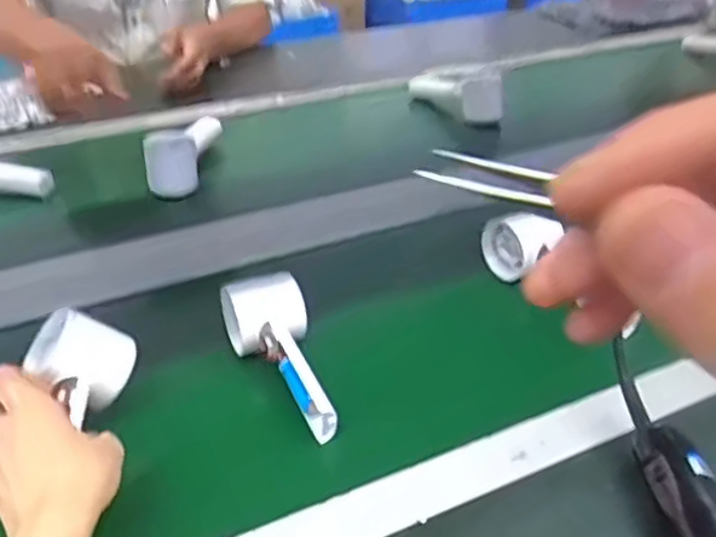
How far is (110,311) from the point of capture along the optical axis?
2.193 feet

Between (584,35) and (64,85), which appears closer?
(64,85)

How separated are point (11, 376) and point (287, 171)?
2.461 feet

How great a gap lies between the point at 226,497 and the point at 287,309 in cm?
15.0

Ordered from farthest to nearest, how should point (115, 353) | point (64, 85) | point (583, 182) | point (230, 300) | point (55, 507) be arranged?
point (64, 85), point (230, 300), point (115, 353), point (55, 507), point (583, 182)

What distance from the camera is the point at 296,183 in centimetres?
116.2

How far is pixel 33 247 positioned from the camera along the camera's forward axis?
0.870 m

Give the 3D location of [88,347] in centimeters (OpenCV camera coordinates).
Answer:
(-18.7, 5.5, 49.9)

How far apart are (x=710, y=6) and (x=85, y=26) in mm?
1101

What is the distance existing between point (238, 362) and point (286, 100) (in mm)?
565

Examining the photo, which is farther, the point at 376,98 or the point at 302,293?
the point at 376,98

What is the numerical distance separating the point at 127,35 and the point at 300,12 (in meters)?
1.538

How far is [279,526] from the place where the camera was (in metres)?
0.436

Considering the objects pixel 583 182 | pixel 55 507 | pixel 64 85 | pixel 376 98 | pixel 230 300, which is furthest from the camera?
pixel 376 98

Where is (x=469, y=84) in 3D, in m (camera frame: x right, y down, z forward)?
(0.148, -0.245, 0.952)

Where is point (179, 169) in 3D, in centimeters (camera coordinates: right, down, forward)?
(-19.9, -11.0, 80.1)

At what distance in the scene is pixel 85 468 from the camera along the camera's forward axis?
39.4 cm

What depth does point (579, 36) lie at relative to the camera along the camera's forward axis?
1.435 meters

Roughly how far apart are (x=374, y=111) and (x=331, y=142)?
8.5 cm

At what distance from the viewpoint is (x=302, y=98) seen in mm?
1062

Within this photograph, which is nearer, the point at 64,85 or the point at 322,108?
the point at 64,85

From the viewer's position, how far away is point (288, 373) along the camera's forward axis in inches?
20.89

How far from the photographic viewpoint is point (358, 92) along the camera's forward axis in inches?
42.22
